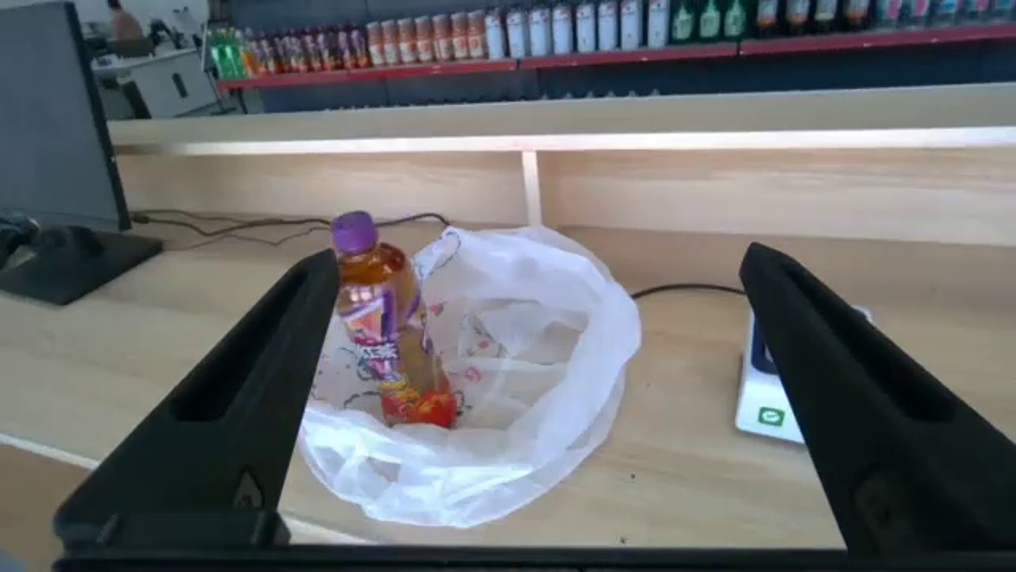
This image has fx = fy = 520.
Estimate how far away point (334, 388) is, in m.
0.435
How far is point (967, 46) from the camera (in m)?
1.730
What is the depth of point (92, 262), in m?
0.837
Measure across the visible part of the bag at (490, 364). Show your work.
Real span ≈ 28.9 cm
Edge pixels: (330, 491), (608, 272)
Span in the image = √((608 - 330)² + (491 - 272)²) = 354 px
